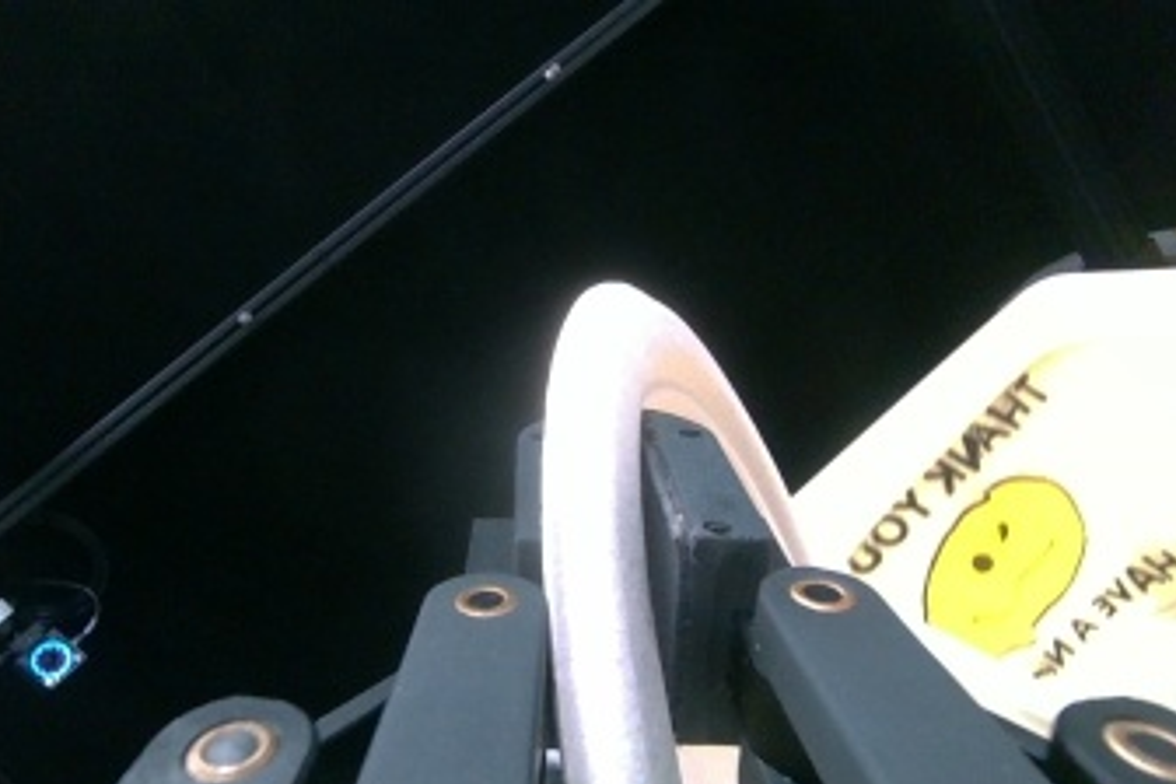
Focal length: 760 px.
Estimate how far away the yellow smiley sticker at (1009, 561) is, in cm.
33.3
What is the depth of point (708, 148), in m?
1.325
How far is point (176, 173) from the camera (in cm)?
114.0
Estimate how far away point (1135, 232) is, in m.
1.462
